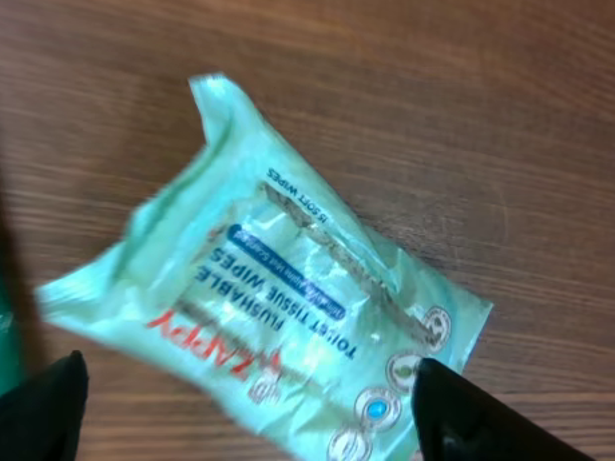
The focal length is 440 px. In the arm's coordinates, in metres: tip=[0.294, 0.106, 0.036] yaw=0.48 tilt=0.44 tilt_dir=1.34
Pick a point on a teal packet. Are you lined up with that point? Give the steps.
Teal packet: pixel (249, 291)
Spot straight below the gripper: (224, 338)
Error right in the picture ≈ 0.007 m
Error up in the picture ≈ 0.013 m
Picture right, in the arm's axes = (cos(yaw), sin(yaw)) = (cos(0.48), sin(0.48)) = (0.887, 0.462)
Picture up, in the arm's axes = (-sin(yaw), cos(yaw)) = (-0.462, 0.887)
Move = error right × picture right + error up × picture up = 0.007 × (0.887, 0.462) + 0.013 × (-0.462, 0.887) = (0.000, 0.015) m
New position = tip + move = (0.294, 0.106) + (0.000, 0.015) = (0.294, 0.121) m
Distance to move = √(0.000² + 0.015²) = 0.015 m
Lined up (within 0.02 m)? 0.015 < 0.02, so yes
